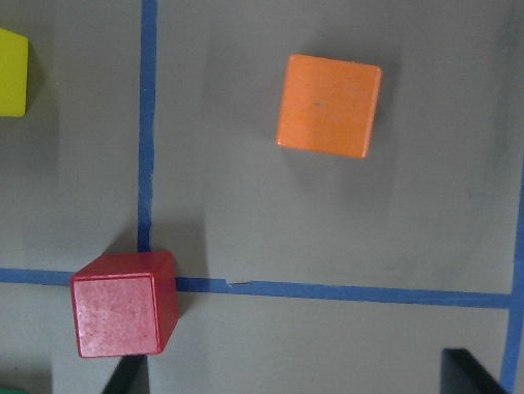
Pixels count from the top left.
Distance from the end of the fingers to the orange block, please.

approx. 14.1 cm

